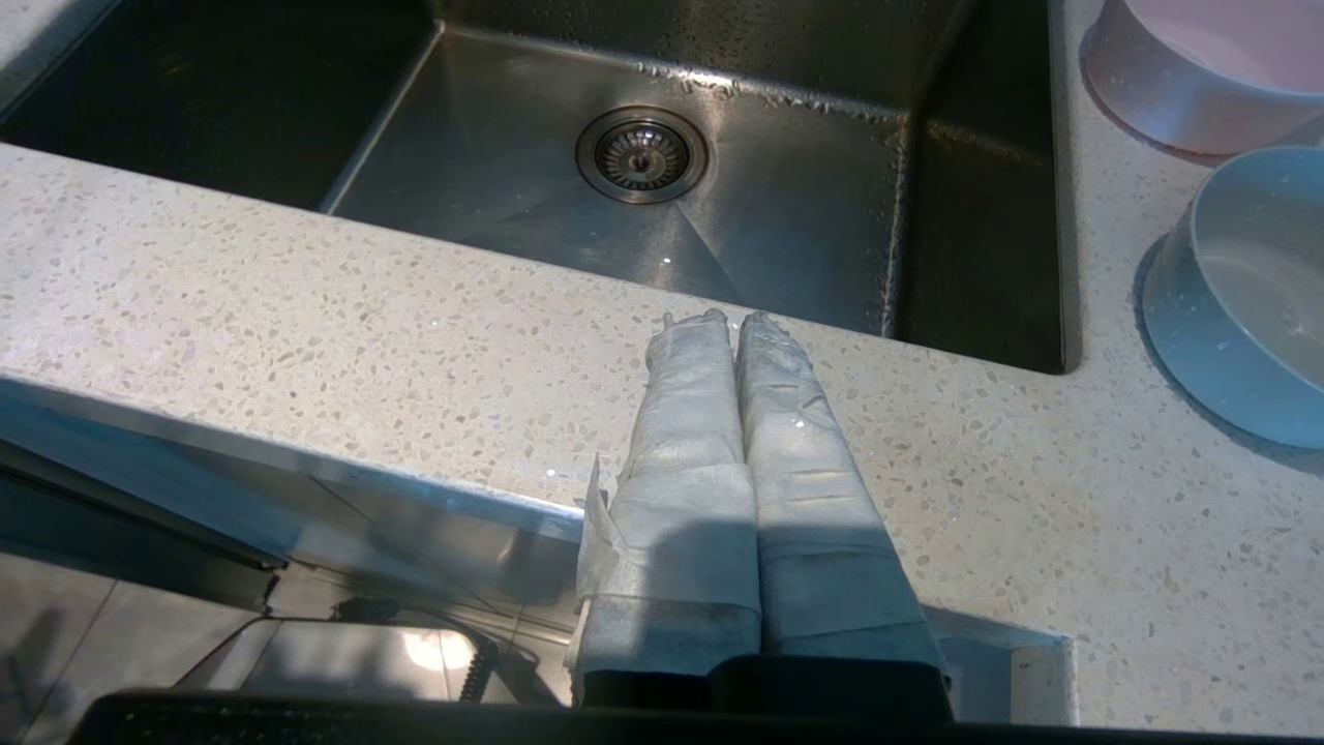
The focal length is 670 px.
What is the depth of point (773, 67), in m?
0.624
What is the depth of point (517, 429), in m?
0.243
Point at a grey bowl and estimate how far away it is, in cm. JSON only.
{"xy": [1262, 308], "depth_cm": 27.6}
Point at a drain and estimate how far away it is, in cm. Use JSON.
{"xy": [641, 153], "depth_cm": 59.9}
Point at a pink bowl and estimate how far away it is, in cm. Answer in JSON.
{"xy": [1161, 65], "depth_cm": 29.2}
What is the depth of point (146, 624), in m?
0.965
